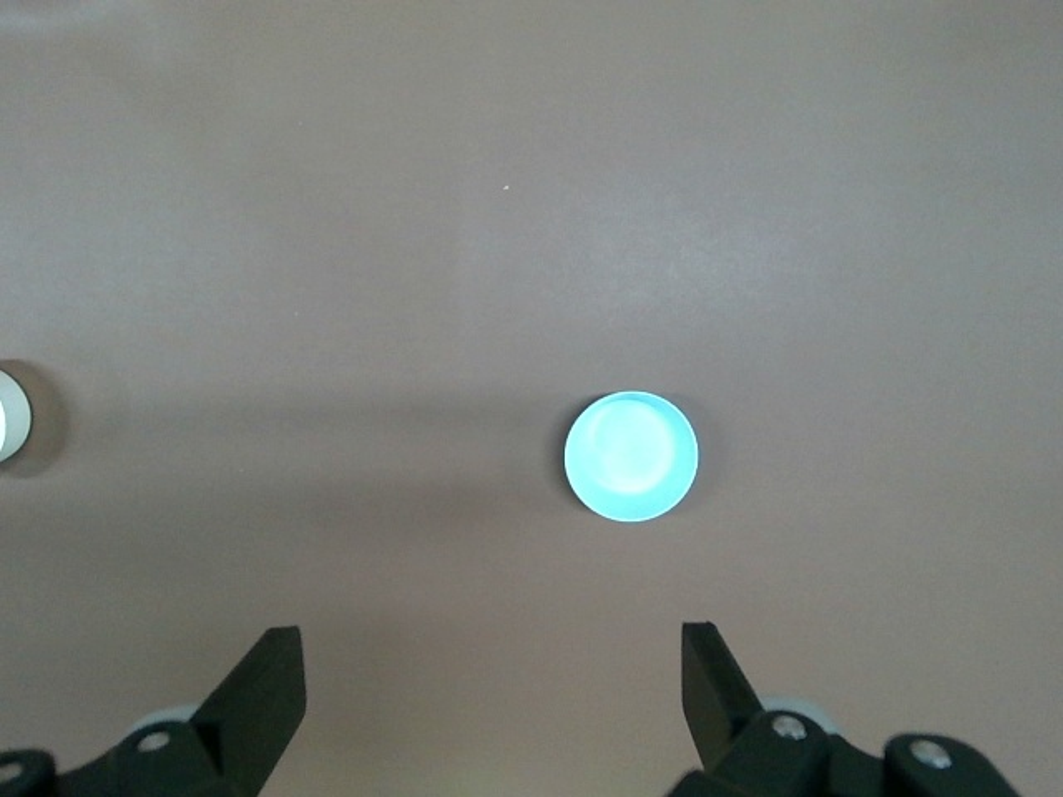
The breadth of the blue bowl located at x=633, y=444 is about 12.1cm.
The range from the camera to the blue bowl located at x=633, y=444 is 61.4cm.
